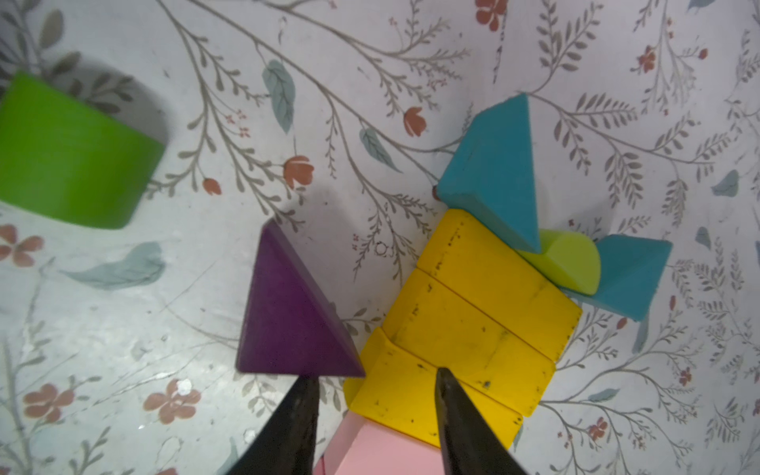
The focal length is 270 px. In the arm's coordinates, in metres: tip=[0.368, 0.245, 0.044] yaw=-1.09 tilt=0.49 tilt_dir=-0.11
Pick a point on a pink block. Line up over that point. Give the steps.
Pink block: at (386, 453)
Going straight down, the gripper lands at: (370, 366)
Offset right in the image ≈ 0.007 m
Offset up in the image ≈ -0.038 m
Image right, in the arm's axes = (cos(yaw), sin(yaw)) = (cos(-1.09), sin(-1.09)) = (0.462, -0.887)
Image up, in the arm's axes = (-sin(yaw), cos(yaw)) = (0.887, 0.462)
Move = offset right * image right + offset up * image up = 0.007 * (0.462, -0.887) + (-0.038) * (0.887, 0.462) = (-0.030, -0.024) m
Goal = tip + move = (0.368, 0.245) + (-0.030, -0.024) = (0.338, 0.221) m
Distance to move = sqrt((-0.030)^2 + (-0.024)^2) = 0.038 m
Lined up before the move (within 0.02 m)? 0.038 >= 0.02, so no
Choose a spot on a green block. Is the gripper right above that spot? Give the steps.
Green block: at (70, 164)
Going straight down, the gripper lands at: (370, 366)
Offset right in the image ≈ -0.086 m
Offset up in the image ≈ 0.069 m
Image right, in the arm's axes = (cos(yaw), sin(yaw)) = (cos(-1.09), sin(-1.09)) = (0.462, -0.887)
Image up, in the arm's axes = (-sin(yaw), cos(yaw)) = (0.887, 0.462)
Move = offset right * image right + offset up * image up = -0.086 * (0.462, -0.887) + 0.069 * (0.887, 0.462) = (0.021, 0.108) m
Goal = tip + move = (0.368, 0.245) + (0.021, 0.108) = (0.389, 0.353) m
Distance to move = sqrt(0.021^2 + 0.108^2) = 0.110 m
Lined up (within 0.02 m)? 0.110 >= 0.02, so no
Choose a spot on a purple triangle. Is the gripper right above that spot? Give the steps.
Purple triangle: at (292, 325)
Going straight down, the gripper lands at: (370, 366)
Offset right in the image ≈ -0.030 m
Offset up in the image ≈ 0.021 m
Image right, in the arm's axes = (cos(yaw), sin(yaw)) = (cos(-1.09), sin(-1.09)) = (0.462, -0.887)
Image up, in the arm's axes = (-sin(yaw), cos(yaw)) = (0.887, 0.462)
Move = offset right * image right + offset up * image up = -0.030 * (0.462, -0.887) + 0.021 * (0.887, 0.462) = (0.005, 0.036) m
Goal = tip + move = (0.368, 0.245) + (0.005, 0.036) = (0.373, 0.281) m
Distance to move = sqrt(0.005^2 + 0.036^2) = 0.036 m
Lined up (within 0.02 m)? 0.036 >= 0.02, so no
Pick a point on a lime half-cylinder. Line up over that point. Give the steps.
Lime half-cylinder: at (571, 263)
Going straight down, the gripper lands at: (370, 366)
Offset right in the image ≈ 0.082 m
Offset up in the image ≈ 0.038 m
Image right, in the arm's axes = (cos(yaw), sin(yaw)) = (cos(-1.09), sin(-1.09)) = (0.462, -0.887)
Image up, in the arm's axes = (-sin(yaw), cos(yaw)) = (0.887, 0.462)
Move = offset right * image right + offset up * image up = 0.082 * (0.462, -0.887) + 0.038 * (0.887, 0.462) = (0.072, -0.055) m
Goal = tip + move = (0.368, 0.245) + (0.072, -0.055) = (0.440, 0.190) m
Distance to move = sqrt(0.072^2 + (-0.055)^2) = 0.091 m
Lined up before the move (within 0.02 m)? 0.091 >= 0.02, so no
